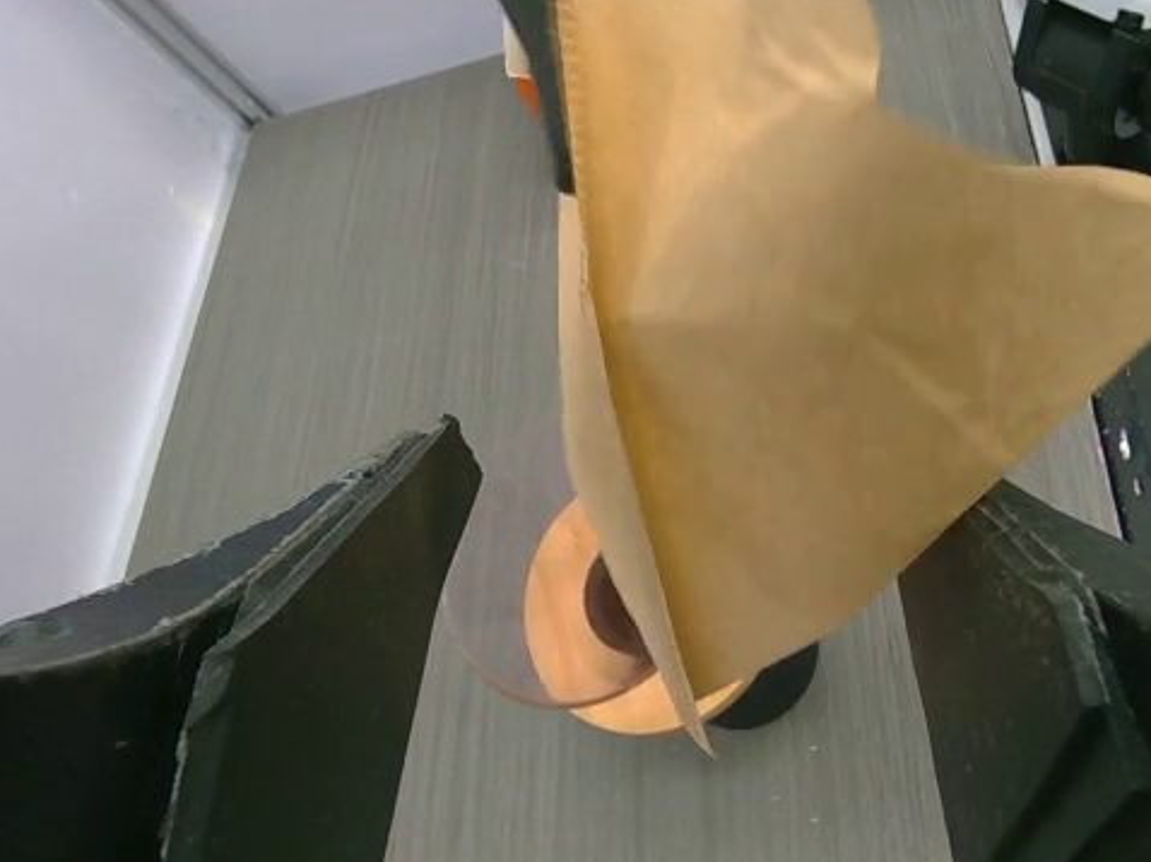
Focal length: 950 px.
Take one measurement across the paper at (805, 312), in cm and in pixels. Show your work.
Actual size ≈ 6.9 cm
Edges: (557, 45), (976, 497)
Size in the image = √((976 - 557)² + (497 - 45)²) = 616 px
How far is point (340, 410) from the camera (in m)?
0.723
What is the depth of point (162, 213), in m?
0.851
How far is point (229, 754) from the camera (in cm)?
7.5
